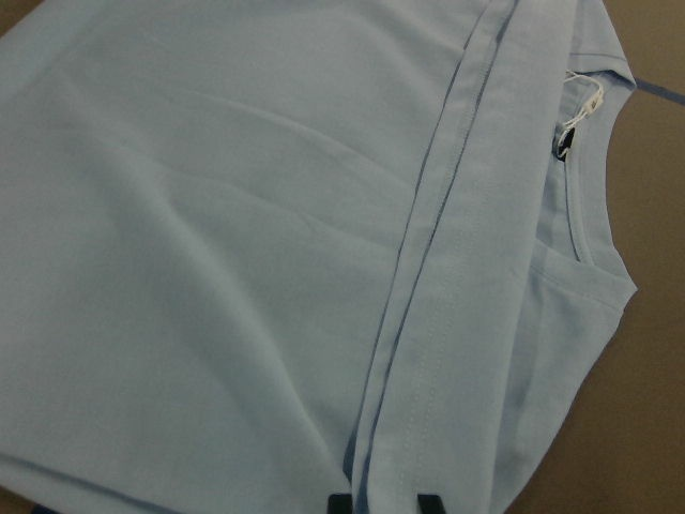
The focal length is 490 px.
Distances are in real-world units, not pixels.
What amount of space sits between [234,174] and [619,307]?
204 mm

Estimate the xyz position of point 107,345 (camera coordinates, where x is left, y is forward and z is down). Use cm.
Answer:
(9.7, 20.2, 3.7)

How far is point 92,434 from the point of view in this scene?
0.185 m

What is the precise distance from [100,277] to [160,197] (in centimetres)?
4.8

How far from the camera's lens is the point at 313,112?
0.281 meters

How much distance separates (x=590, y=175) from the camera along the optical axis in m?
0.287

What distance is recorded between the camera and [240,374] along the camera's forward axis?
0.669ft

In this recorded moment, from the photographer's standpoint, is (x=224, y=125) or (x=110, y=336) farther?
(x=224, y=125)

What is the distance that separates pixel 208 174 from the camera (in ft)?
0.826

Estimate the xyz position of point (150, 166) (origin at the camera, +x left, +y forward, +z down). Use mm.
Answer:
(97, 249, -45)

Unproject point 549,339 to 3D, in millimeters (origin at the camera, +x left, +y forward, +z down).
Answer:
(-96, 231, 39)

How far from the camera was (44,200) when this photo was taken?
23.1 centimetres

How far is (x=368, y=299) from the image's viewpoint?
0.229m

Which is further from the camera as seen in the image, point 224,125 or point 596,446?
point 224,125

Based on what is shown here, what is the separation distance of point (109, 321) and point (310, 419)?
0.093 meters

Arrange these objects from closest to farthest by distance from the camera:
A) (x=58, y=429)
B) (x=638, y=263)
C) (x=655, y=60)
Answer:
(x=58, y=429), (x=638, y=263), (x=655, y=60)

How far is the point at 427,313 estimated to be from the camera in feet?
0.736

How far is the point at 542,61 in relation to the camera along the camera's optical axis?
33.2 centimetres

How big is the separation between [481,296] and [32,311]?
0.194 metres

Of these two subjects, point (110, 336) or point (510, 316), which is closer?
point (110, 336)

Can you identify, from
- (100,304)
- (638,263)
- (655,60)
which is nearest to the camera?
(100,304)

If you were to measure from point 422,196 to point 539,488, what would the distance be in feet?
0.477

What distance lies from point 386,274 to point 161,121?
0.145m
